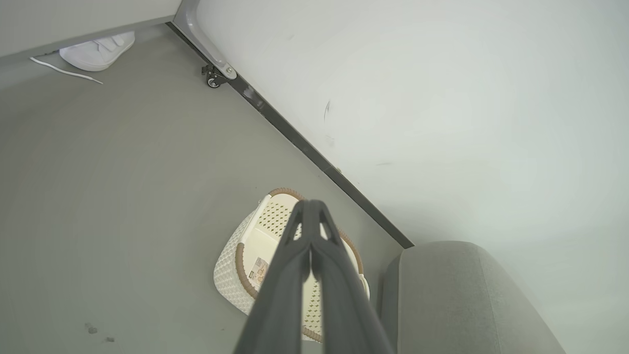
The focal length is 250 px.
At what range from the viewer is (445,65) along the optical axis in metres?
0.599

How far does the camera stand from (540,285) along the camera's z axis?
994mm

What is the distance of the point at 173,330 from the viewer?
400 mm

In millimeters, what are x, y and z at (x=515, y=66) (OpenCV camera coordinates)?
(460, -254, 559)

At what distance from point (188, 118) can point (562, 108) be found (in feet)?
2.995

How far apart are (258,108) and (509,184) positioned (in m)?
0.807

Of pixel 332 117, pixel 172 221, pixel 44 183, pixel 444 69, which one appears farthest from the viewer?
pixel 332 117

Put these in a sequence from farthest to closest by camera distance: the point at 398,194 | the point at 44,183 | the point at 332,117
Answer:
1. the point at 398,194
2. the point at 332,117
3. the point at 44,183

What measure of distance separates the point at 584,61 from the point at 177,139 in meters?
0.919

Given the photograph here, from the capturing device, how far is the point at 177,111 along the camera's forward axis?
60.5cm

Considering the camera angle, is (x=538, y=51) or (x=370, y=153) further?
(x=370, y=153)

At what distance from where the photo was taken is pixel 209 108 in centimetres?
68.0

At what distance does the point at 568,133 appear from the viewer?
616mm

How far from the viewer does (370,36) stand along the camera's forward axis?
1.967 feet

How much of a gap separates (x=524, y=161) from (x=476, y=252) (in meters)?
0.296

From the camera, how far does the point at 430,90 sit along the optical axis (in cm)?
64.3

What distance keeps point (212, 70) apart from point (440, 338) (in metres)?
0.861

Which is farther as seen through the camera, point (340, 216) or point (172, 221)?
point (340, 216)

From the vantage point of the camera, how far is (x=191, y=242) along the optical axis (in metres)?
0.488

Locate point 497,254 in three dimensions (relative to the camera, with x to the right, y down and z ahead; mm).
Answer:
(680, 288, 938)

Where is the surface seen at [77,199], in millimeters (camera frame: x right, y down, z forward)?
(-386, 36, 394)

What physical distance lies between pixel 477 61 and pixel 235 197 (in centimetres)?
65.3

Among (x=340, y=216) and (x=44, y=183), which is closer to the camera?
(x=44, y=183)
